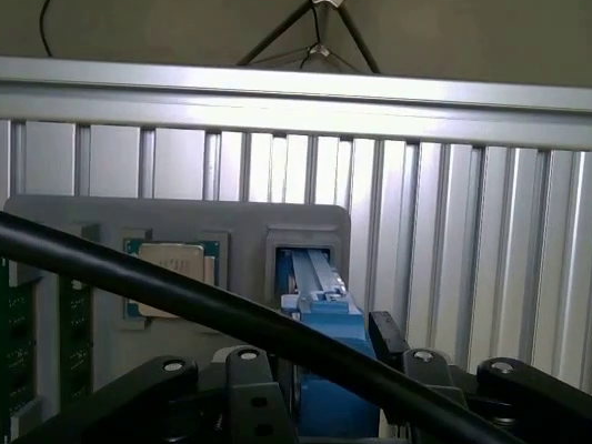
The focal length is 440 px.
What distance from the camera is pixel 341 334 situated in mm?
102

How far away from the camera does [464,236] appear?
0.269 meters

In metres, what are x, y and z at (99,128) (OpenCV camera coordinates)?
(-0.118, -0.057, 0.260)

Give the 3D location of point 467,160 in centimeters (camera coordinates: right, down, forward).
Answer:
(10.4, -3.7, 26.4)

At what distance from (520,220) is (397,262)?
80 millimetres

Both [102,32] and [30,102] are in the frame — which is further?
[102,32]

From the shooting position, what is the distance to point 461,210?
10.48 inches

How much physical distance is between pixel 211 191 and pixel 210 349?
9.5 centimetres

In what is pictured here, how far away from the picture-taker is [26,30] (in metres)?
1.053

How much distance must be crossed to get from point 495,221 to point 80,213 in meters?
0.249

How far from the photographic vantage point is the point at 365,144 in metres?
0.263

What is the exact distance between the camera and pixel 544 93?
26.1 centimetres

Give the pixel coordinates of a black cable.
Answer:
(103, 272)

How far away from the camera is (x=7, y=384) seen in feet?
0.798

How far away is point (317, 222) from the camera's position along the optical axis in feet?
0.842

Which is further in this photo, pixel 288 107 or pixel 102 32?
pixel 102 32

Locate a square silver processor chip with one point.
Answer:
(172, 265)

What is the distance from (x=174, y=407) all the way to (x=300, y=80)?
0.679 ft
